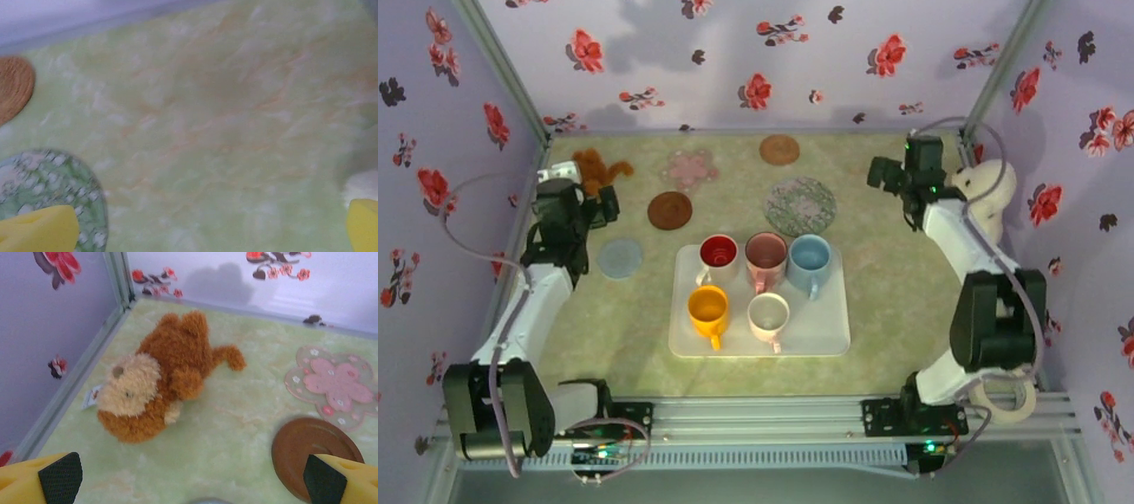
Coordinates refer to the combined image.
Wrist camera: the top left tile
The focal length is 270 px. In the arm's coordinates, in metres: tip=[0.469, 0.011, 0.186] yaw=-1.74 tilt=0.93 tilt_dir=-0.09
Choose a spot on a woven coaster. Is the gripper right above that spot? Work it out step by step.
Woven coaster: at (1, 90)
Going straight down, the gripper lands at: (232, 239)
Offset right in the picture ≈ -0.277 m
Offset up in the picture ≈ 0.172 m
Picture right, in the arm's axes = (cos(yaw), sin(yaw)) = (cos(-1.74), sin(-1.74)) = (-0.168, -0.986)
Picture up, in the arm's axes = (-sin(yaw), cos(yaw)) = (0.986, -0.168)
Move = offset right × picture right + offset up × picture up = -0.277 × (-0.168, -0.986) + 0.172 × (0.986, -0.168) = (0.216, 0.244) m
Goal = tip + move = (0.469, 0.011) + (0.216, 0.244) = (0.685, 0.255) m
Length of the move = √(0.216² + 0.244²) = 0.326 m
Lined up (within 0.02 m)? 0.326 ≥ 0.02, so no
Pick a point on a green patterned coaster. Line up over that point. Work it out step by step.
Green patterned coaster: at (43, 198)
Going straight down, the gripper lands at: (232, 239)
Offset right in the picture ≈ -0.189 m
Offset up in the picture ≈ 0.040 m
Picture right, in the arm's axes = (cos(yaw), sin(yaw)) = (cos(-1.74), sin(-1.74)) = (-0.168, -0.986)
Picture up, in the arm's axes = (-sin(yaw), cos(yaw)) = (0.986, -0.168)
Move = offset right × picture right + offset up × picture up = -0.189 × (-0.168, -0.986) + 0.040 × (0.986, -0.168) = (0.071, 0.180) m
Goal = tip + move = (0.469, 0.011) + (0.071, 0.180) = (0.540, 0.191) m
Length of the move = √(0.071² + 0.180²) = 0.193 m
Lined up before moving (within 0.02 m)? 0.193 ≥ 0.02, so no
